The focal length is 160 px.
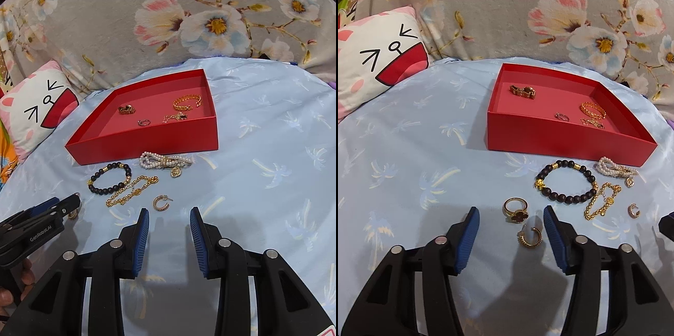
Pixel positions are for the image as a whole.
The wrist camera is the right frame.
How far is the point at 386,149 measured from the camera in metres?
0.170

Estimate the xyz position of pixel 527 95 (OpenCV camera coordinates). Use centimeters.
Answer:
(3.9, -13.8, 27.8)

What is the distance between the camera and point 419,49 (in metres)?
0.326

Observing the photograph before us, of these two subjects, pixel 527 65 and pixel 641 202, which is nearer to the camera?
pixel 641 202

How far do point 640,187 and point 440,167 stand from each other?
25.8 centimetres

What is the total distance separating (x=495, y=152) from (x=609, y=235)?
5.99 inches

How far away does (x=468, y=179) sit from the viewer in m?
0.152

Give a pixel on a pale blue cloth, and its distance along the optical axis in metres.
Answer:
[406, 160], 0.161 metres

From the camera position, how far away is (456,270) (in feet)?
0.207

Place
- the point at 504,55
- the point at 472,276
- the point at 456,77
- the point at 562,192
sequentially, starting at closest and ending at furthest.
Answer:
the point at 472,276, the point at 562,192, the point at 456,77, the point at 504,55

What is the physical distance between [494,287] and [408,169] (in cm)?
14.4

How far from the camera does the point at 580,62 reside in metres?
0.421

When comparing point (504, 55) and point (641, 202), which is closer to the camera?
point (641, 202)

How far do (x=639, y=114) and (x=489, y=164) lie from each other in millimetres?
448

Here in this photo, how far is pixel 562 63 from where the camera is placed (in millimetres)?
439

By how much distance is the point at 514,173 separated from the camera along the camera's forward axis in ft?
0.531

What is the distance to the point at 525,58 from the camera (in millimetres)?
439

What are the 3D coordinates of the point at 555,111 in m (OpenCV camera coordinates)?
(0.087, -0.099, 0.259)
